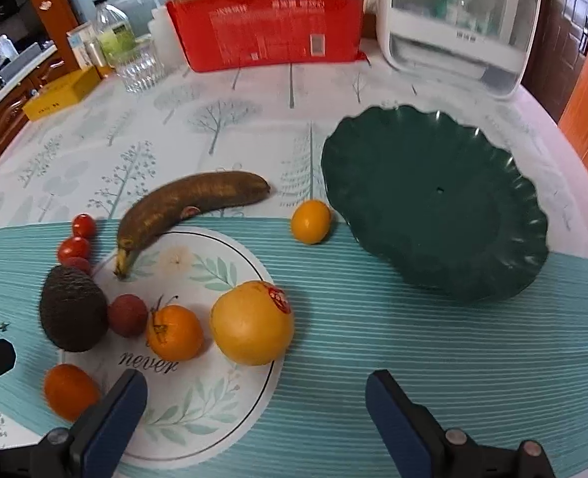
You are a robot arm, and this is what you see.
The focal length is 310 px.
I'd like to know which is nearer the camera: point (446,315) or the overripe banana at (185,205).
(a) the overripe banana at (185,205)
(b) point (446,315)
(b) point (446,315)
I'd like to know which is nearer the camera: point (47,123) or the green plate at (505,264).
(a) point (47,123)
(b) the green plate at (505,264)
(b) the green plate at (505,264)
I'd like to know which is nearer the camera: point (245,136) or point (165,286).
(a) point (245,136)
(b) point (165,286)
(b) point (165,286)
I'd like to know which is nearer the camera: point (466,243) or point (136,90).
(a) point (136,90)
(b) point (466,243)
(b) point (466,243)
